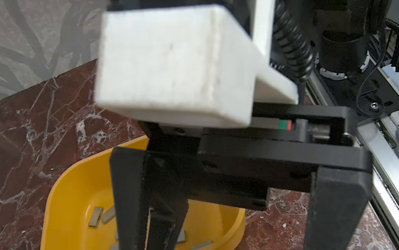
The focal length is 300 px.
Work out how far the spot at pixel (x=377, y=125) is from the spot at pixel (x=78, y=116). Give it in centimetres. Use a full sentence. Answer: Between the spot at pixel (x=377, y=125) and the spot at pixel (x=78, y=116), the distance is 49.3 cm.
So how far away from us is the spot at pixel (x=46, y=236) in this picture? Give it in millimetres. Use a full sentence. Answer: In this image, the depth of the spot at pixel (x=46, y=236) is roughly 357 mm.
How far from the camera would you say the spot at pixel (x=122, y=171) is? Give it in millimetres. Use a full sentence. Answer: In camera coordinates, the spot at pixel (x=122, y=171) has a depth of 140 mm.
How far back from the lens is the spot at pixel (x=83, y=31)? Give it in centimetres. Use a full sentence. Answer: From the viewpoint of this photo, the spot at pixel (x=83, y=31) is 68.5 cm away.
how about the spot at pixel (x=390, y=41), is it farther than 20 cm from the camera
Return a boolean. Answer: true
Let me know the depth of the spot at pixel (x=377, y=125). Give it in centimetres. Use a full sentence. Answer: From the lens, the spot at pixel (x=377, y=125) is about 38.5 cm away.
